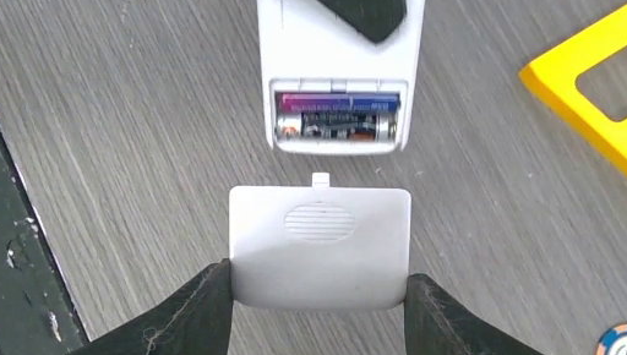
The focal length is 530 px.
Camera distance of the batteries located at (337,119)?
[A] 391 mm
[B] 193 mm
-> B
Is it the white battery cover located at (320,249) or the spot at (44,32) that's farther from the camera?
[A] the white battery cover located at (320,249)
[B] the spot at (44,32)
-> B
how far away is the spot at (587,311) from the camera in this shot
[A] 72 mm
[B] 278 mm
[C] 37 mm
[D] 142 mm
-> B
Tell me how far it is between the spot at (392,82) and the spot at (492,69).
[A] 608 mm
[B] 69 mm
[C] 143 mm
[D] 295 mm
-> C
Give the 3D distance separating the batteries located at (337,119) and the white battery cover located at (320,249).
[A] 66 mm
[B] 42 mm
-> A
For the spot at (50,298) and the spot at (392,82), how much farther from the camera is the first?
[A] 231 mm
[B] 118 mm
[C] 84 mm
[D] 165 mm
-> C
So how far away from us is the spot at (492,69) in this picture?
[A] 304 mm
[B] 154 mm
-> A
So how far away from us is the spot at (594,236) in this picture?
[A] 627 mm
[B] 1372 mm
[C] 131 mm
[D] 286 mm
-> D
